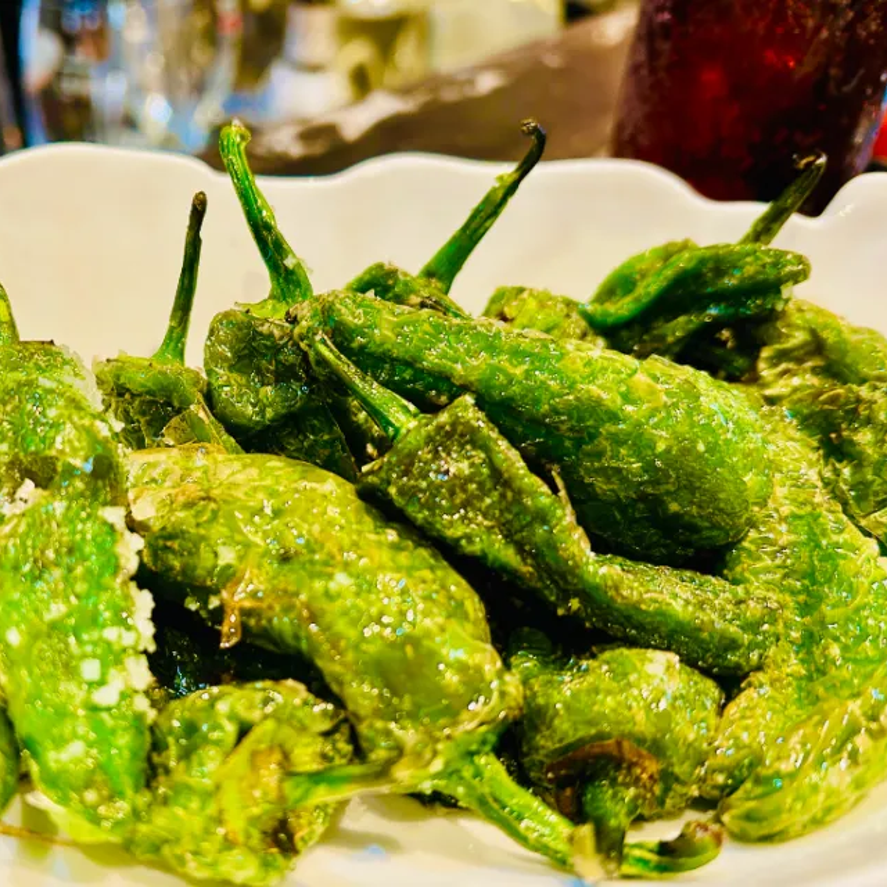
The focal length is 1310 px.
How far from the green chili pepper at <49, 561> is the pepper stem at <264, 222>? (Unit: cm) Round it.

About 7 centimetres

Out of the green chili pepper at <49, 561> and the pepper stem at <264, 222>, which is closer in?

The green chili pepper

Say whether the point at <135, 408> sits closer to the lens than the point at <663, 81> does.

Yes

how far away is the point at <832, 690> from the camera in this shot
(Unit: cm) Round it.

About 16 centimetres

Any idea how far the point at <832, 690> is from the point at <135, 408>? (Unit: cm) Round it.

About 9 centimetres

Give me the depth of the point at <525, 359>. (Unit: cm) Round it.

About 16 centimetres

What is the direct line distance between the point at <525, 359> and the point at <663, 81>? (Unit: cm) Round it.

About 14 centimetres

